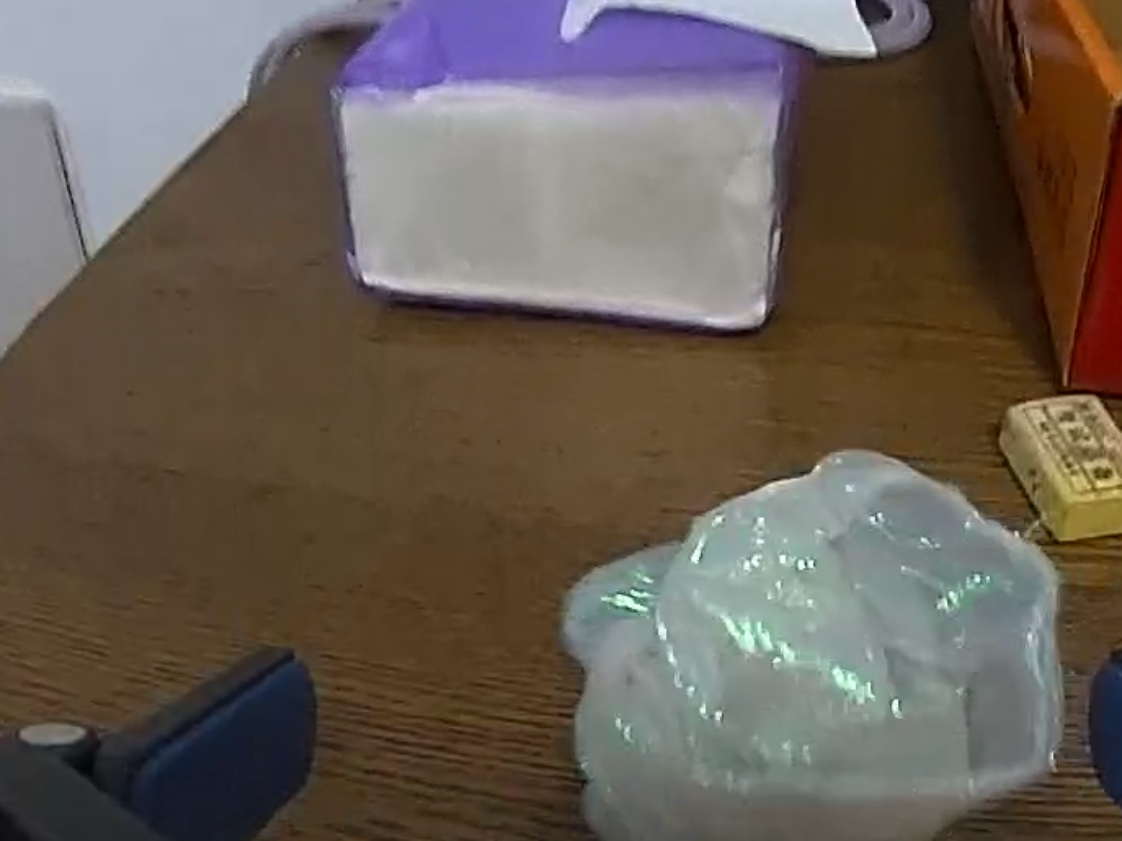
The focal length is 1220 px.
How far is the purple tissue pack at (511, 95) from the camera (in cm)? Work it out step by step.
Real size ≈ 10.1 cm
Opposite edges: (338, 78), (790, 124)
Apparent size = √((790 - 338)² + (124 - 78)²) = 454 px
Depth = focal length × real size / apparent size = 1220 × 10.1 / 454 = 27.1 cm
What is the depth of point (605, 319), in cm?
29.5
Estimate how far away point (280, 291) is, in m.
0.305
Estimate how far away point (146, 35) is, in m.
0.733
